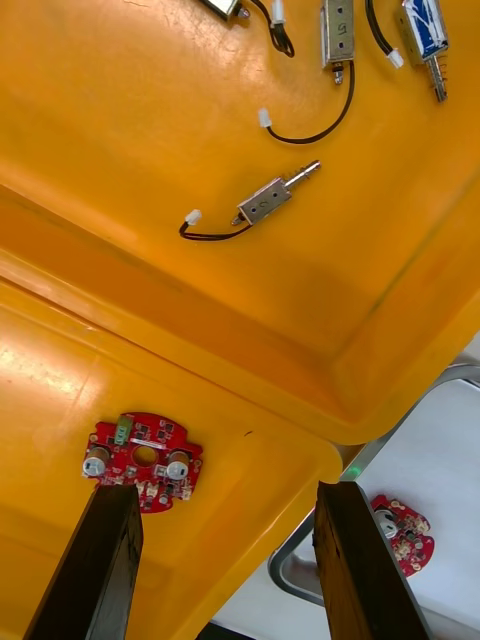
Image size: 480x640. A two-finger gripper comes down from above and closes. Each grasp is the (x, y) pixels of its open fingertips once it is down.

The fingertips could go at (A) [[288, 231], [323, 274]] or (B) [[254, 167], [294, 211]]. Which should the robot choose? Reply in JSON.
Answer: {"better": "B", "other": "misses"}

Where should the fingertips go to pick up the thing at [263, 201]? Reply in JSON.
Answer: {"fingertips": [[252, 169], [289, 217]]}

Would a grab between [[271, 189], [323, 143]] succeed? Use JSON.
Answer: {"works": false, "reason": "misses"}

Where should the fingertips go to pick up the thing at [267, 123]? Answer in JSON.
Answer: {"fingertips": [[254, 158], [283, 90]]}

